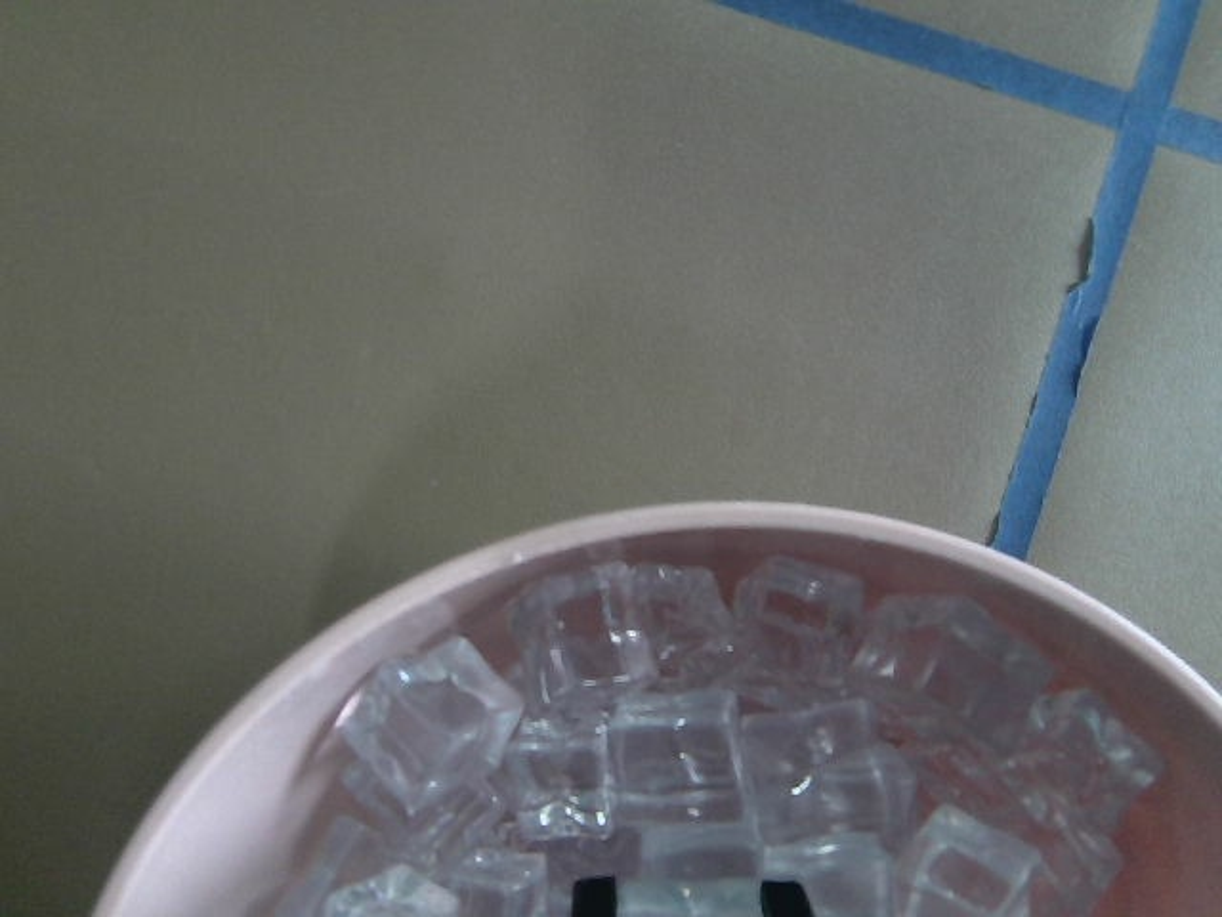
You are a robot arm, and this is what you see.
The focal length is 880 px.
- how wide is the ice at pixel (430, 721), more than 5.9cm?
[A] Yes [B] No
- B
- If I'm looking through this camera, how far away is the blue tape at pixel (1142, 119)?
[A] 47.1cm [B] 10.6cm [C] 22.3cm
- C
